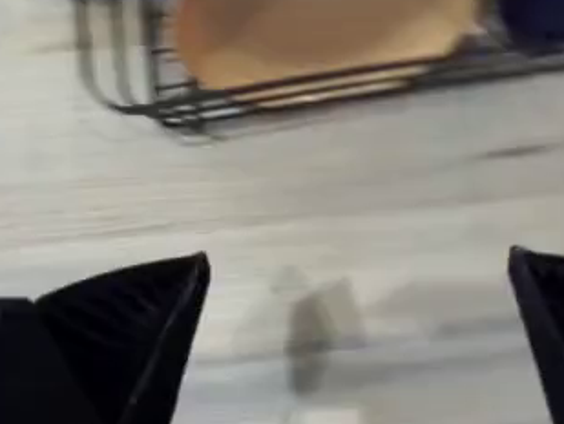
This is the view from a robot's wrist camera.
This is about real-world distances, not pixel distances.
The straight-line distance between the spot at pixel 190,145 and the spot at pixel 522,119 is 231 mm.
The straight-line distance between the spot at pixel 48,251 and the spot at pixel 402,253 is 236 mm.
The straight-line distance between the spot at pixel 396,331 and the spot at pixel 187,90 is 219 mm.
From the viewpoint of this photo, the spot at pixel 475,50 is 464 mm away.
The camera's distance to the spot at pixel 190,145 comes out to 468 mm.
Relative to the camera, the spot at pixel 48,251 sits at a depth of 463 mm.
